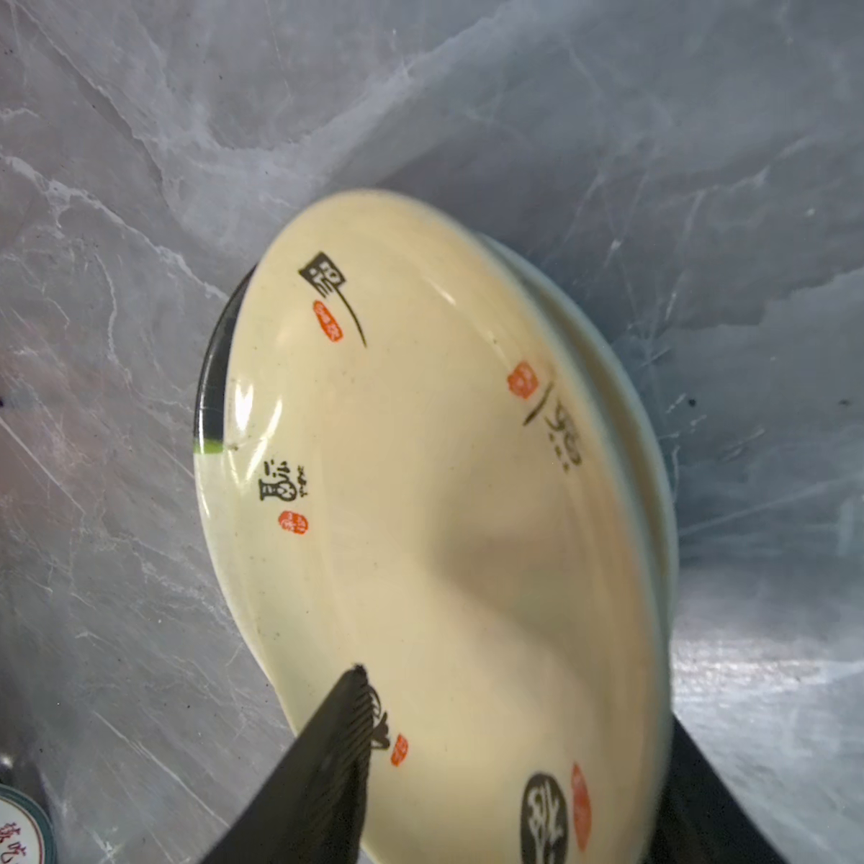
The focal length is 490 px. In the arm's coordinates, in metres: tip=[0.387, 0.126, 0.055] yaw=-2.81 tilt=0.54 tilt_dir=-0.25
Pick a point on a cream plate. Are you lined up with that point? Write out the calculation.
Cream plate: pixel (428, 535)
Where the gripper would land: (564, 591)
Offset right in the image ≈ -0.031 m
Offset up in the image ≈ 0.016 m
Image right, in the arm's axes = (cos(yaw), sin(yaw)) = (cos(-2.81), sin(-2.81)) = (-0.946, -0.326)
Image up, in the arm's axes = (-sin(yaw), cos(yaw)) = (0.326, -0.946)
Move = offset right × image right + offset up × image up = -0.031 × (-0.946, -0.326) + 0.016 × (0.326, -0.946) = (0.035, -0.005) m
New position = tip + move = (0.387, 0.126) + (0.035, -0.005) = (0.422, 0.121) m
Distance to move = √(0.035² + (-0.005)²) = 0.035 m
Lined up (within 0.02 m)? 0.035 ≥ 0.02, so no
